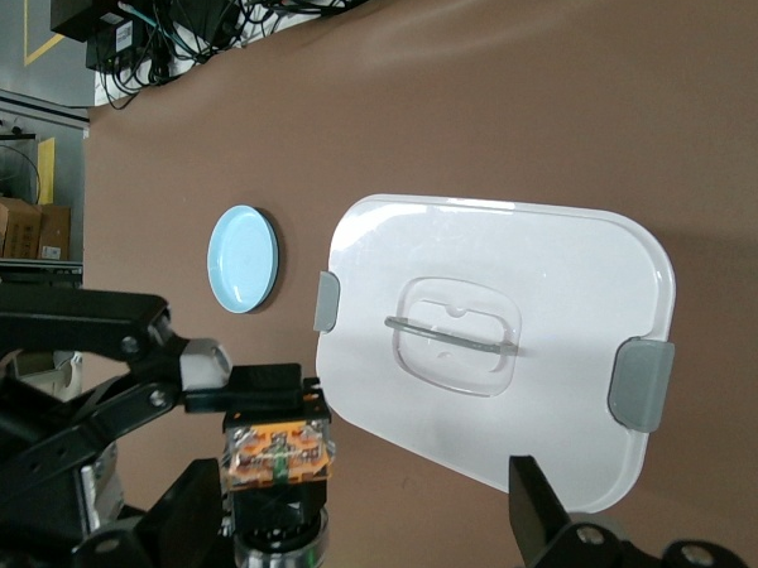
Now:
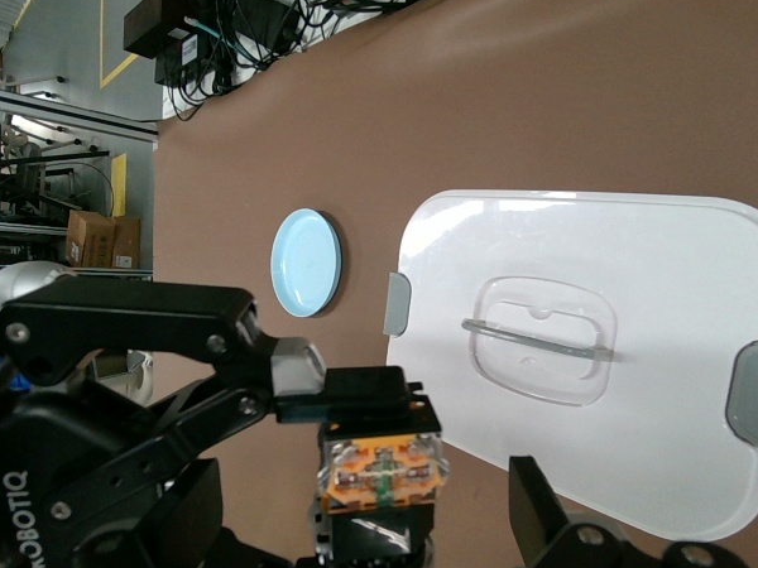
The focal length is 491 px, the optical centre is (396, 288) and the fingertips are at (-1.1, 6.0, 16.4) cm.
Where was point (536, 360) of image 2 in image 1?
[451, 355]
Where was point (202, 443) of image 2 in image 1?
[116, 432]
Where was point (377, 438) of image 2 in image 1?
[272, 424]
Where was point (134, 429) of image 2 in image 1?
[53, 421]
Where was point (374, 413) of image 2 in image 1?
[271, 403]
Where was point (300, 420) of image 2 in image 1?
[205, 410]
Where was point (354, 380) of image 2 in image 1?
[256, 376]
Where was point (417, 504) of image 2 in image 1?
[309, 481]
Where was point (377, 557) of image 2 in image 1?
[275, 527]
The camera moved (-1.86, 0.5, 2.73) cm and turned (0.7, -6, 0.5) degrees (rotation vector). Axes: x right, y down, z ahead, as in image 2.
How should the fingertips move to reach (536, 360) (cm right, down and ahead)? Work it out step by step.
Match in image 1: (451, 355)
Lens distortion: small
Corrected for the turn = (451, 355) rotated by (-0.7, 6, -0.5) degrees = (505, 362)
Shift in x = 505 - 536 = -31 px
Pixels from centre = 505 - 396 = 109 px
Depth = (focal length * move right - pixels from centre * move ahead) / shift = (491 * (-1.86) - 109 * 2.73) / (-31) = (-913.26 - 297.57) / (-31) = -1210.83 / (-31) = 39.1 cm
Right of the camera = (x - centre x) * depth / focal length = (536 - 396) * 39.1 / 491 = 11.1 cm
Down from the camera = (y - centre y) * depth / focal length = (360 - 288) * 39.1 / 491 = 5.7 cm
Offset = (right, down, depth) - fingertips = (11.1, 5.7, 39.1) - (-1.1, 6.0, 16.4) = (12.2, -0.3, 22.7) cm
If I closed now, would that point be between the fingertips? no
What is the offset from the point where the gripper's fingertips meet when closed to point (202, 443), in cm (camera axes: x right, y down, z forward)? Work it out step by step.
Match in image 1: (116, 432)
Lens distortion: small, but there's too little parallax to triangulate reliably
Depth: about 14.8 cm
Right of the camera = (x - centre x) * depth / focal length = (202 - 396) * 14.8 / 491 = -5.8 cm
Down from the camera = (y - centre y) * depth / focal length = (443 - 288) * 14.8 / 491 = 4.7 cm
Offset = (right, down, depth) - fingertips = (-5.8, 4.7, 14.8) - (-1.1, 6.0, 16.4) = (-4.7, -1.3, -1.6) cm
If I closed now, would that point be between the fingertips? maybe
